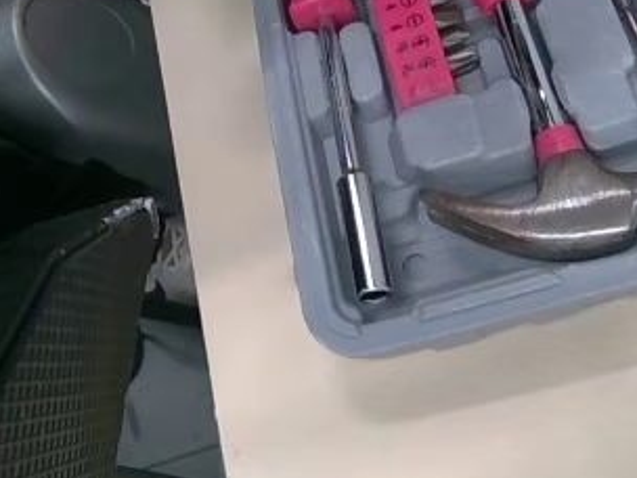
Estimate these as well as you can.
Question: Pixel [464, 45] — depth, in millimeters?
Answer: Approximately 226 mm

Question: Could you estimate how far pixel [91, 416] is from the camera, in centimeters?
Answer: Approximately 8 cm

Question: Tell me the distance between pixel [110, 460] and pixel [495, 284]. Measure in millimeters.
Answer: Approximately 127 mm

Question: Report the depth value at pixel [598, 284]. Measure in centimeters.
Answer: Approximately 19 cm

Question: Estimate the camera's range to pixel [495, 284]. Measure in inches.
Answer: Approximately 8 in

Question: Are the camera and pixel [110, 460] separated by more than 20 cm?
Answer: No

